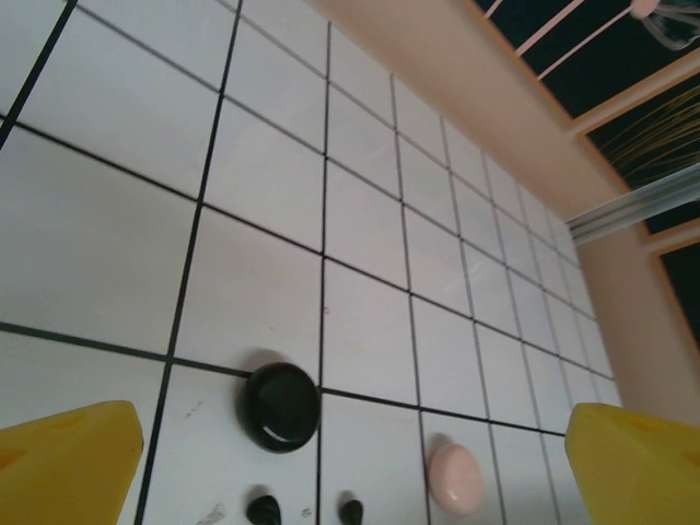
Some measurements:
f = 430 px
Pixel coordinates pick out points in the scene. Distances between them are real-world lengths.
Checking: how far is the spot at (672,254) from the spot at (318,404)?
Around 0.767 meters.
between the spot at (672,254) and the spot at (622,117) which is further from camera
The spot at (672,254) is further.
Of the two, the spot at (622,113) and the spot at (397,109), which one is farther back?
The spot at (622,113).
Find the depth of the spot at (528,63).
Roughly 0.562 meters.
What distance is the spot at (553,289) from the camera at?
It's roughly 0.644 meters from the lens.
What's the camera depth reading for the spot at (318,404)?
About 0.254 meters from the camera.
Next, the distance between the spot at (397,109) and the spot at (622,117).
About 0.378 meters, straight-line.
